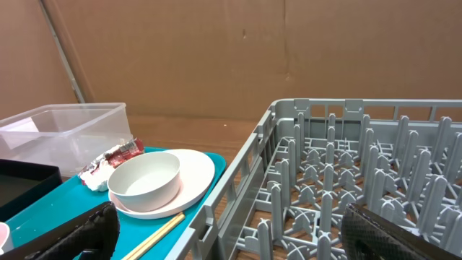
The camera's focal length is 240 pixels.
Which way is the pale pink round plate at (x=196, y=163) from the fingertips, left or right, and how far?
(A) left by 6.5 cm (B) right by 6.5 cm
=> (A)
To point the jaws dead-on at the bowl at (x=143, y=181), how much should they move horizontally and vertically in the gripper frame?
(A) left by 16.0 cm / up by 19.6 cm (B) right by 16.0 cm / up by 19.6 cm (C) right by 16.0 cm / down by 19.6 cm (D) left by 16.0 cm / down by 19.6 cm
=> (D)
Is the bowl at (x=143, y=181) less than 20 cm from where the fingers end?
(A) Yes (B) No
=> (B)
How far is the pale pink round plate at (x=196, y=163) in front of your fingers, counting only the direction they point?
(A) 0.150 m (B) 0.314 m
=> (B)
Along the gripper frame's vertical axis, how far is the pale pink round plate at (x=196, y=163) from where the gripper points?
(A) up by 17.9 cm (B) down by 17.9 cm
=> (B)
